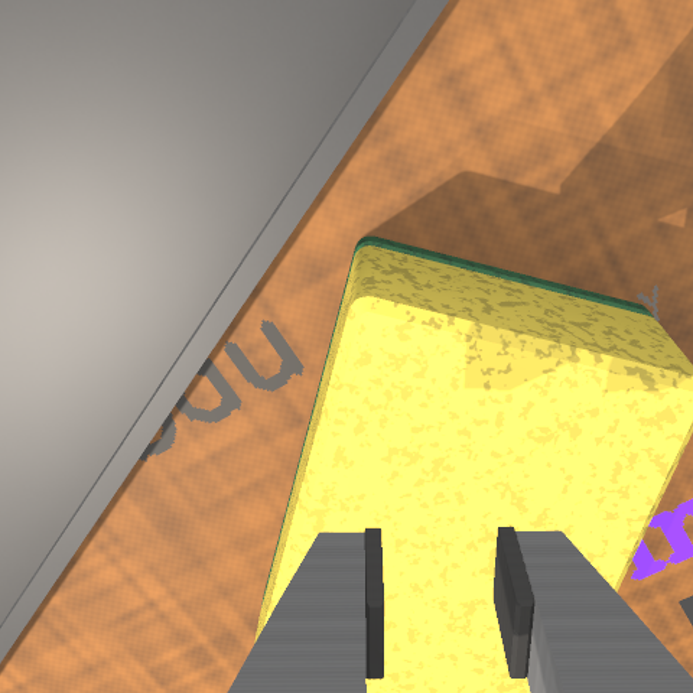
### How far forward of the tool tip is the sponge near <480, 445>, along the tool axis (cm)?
3.7 cm

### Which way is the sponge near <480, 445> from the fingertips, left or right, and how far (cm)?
right 1.1 cm

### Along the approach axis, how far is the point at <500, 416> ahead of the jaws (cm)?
3.7 cm

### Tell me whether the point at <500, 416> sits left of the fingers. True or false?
false

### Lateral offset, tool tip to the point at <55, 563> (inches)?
left 3.1 in

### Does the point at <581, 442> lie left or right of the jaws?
right

